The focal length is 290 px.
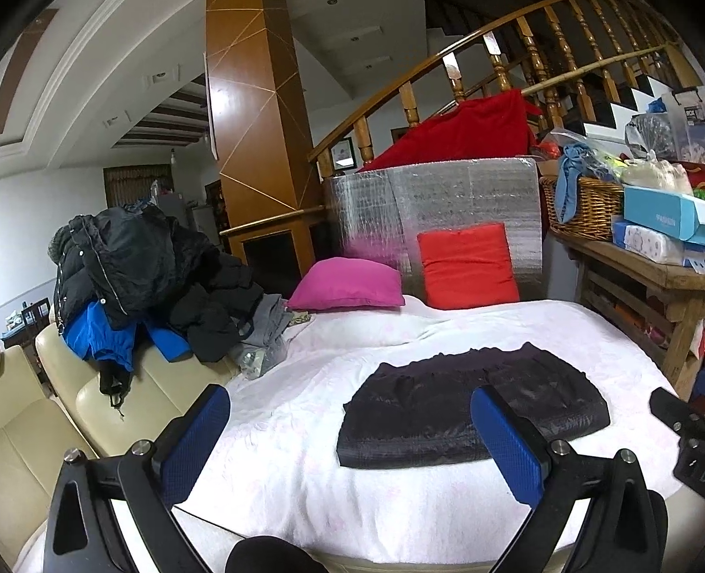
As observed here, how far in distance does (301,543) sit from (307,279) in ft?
2.74

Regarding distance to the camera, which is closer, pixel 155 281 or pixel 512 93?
pixel 155 281

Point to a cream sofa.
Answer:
[34, 426]

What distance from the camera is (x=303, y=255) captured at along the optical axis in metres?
1.25

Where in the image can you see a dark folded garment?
(470, 413)

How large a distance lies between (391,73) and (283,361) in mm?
4300

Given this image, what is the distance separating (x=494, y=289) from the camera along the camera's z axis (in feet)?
3.49

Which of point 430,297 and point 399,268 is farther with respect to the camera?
point 399,268

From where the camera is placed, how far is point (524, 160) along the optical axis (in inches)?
40.20

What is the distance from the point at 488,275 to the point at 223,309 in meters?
1.01

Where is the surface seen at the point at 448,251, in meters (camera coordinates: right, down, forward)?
(0.420, -0.155, 1.201)

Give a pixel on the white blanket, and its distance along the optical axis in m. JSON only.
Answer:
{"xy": [303, 450], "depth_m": 0.503}

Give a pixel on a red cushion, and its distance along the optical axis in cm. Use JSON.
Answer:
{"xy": [466, 264], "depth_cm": 114.4}

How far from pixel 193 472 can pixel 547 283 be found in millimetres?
1555

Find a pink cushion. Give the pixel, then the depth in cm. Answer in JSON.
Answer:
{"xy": [350, 285], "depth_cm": 96.4}

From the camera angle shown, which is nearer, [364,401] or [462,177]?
[364,401]

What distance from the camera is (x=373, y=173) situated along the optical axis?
1.24 m

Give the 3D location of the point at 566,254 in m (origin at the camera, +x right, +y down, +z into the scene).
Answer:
(1.085, -0.180, 1.143)

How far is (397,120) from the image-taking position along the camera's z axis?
11.928ft

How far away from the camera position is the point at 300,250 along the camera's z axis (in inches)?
49.04

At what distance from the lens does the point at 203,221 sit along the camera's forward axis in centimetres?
415.1

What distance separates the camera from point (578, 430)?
349 millimetres
